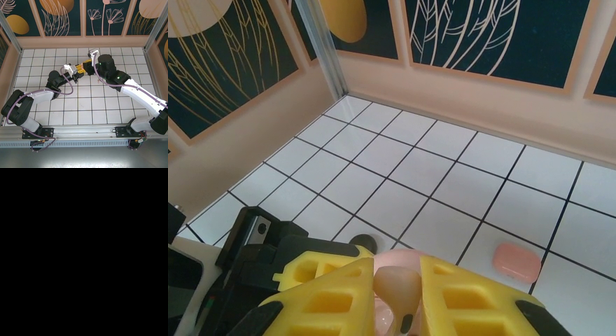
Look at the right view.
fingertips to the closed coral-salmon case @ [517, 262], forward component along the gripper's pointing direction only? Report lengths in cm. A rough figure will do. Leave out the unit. 21
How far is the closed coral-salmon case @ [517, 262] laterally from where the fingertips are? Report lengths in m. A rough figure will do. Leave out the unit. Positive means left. -0.17
